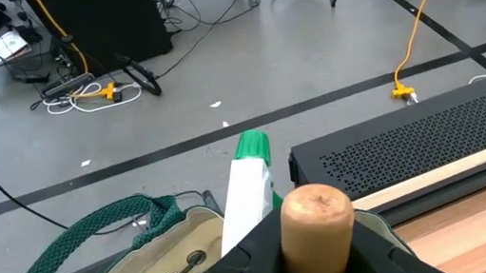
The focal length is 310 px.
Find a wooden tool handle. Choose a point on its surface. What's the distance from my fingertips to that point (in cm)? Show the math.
Where the fingertips would meet: at (307, 225), depth ≈ 11.0 cm
Wooden tool handle: at (318, 216), depth ≈ 7.1 cm
Ahead = object depth - fingertip depth = 7.1 - 11.0 = -3.9 cm
Right of the fingertips ≈ -0.1 cm
Down from the fingertips ≈ -0.9 cm
Total distance = √(ahead² + right² + down²) = √((-3.9)² + (-0.1)² + (-0.9)²) = 4.0 cm
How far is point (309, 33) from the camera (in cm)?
207.6
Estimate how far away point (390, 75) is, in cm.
173.7
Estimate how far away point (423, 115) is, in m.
0.59
